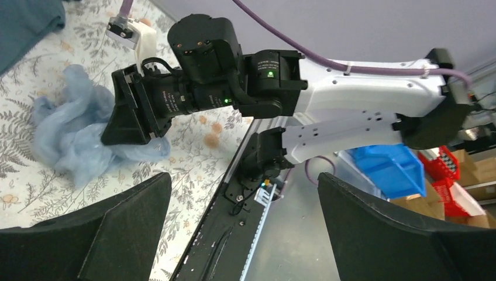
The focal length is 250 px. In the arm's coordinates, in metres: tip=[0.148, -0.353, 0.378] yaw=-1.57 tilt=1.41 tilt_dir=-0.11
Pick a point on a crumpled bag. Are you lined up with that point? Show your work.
Crumpled bag: at (67, 131)
Where the gripper would land, going straight down: (128, 242)
Gap right in the image ≈ -0.128 m
Gap up in the image ≈ 0.138 m
Image right, in the arm's axes = (cos(yaw), sin(yaw)) = (cos(-1.57), sin(-1.57)) = (0.001, -1.000)
Image up, in the arm's axes = (-sin(yaw), cos(yaw)) = (1.000, 0.001)
Move = gap right · image right + gap up · image up = -0.128 · (0.001, -1.000) + 0.138 · (1.000, 0.001) = (0.138, 0.128) m
Target = tip + move = (0.148, -0.353) + (0.138, 0.128) = (0.286, -0.225) m
Length of the move = √(0.138² + 0.128²) = 0.188 m
Lined up (within 0.02 m)? 0.188 ≥ 0.02, so no
